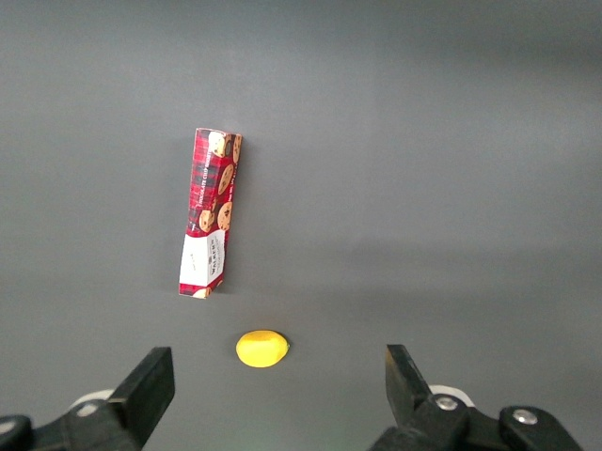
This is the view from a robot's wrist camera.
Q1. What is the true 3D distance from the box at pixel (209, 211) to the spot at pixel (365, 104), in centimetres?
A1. 27.4 centimetres.

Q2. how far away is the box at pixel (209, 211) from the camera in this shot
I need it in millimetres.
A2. 492 millimetres.

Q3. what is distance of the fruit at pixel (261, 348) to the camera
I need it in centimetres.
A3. 57.0 centimetres.

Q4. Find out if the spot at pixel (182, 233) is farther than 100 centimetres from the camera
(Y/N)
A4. N.

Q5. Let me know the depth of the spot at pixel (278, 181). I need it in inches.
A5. 21.9 inches.

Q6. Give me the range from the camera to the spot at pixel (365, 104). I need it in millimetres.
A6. 535 millimetres.

